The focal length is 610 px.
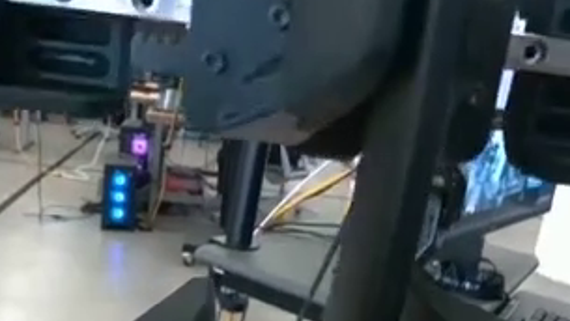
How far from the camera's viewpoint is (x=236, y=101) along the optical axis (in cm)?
12.8

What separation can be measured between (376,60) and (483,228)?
94.6 centimetres

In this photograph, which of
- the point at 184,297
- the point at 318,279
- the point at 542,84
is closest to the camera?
the point at 184,297

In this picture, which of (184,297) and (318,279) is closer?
(184,297)

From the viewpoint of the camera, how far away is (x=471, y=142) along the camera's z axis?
0.503ft

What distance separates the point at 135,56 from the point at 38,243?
384.1 centimetres

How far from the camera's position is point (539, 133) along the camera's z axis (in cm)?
17.2

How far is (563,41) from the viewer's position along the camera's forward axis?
16.2 cm

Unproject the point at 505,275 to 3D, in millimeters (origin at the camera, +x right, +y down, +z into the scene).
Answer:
(396, 208, 1098)

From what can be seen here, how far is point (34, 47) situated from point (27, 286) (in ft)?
10.63

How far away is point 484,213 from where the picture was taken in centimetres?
99.2

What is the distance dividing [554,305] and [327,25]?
3.940ft

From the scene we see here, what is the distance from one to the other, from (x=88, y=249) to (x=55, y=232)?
37.8 centimetres

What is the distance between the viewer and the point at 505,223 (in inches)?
42.20

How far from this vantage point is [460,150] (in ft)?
0.50

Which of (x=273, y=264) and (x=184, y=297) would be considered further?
(x=273, y=264)

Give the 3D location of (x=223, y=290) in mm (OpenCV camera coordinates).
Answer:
(-111, 232, 1065)

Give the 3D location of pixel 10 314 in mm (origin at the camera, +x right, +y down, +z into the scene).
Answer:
(-1287, 721, 2728)

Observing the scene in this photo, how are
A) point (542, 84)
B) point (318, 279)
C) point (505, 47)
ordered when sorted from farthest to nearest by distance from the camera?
point (318, 279) > point (542, 84) > point (505, 47)

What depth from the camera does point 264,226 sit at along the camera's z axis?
1.19 meters

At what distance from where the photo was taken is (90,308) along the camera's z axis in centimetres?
290.4

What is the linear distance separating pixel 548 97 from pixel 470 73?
0.04 metres
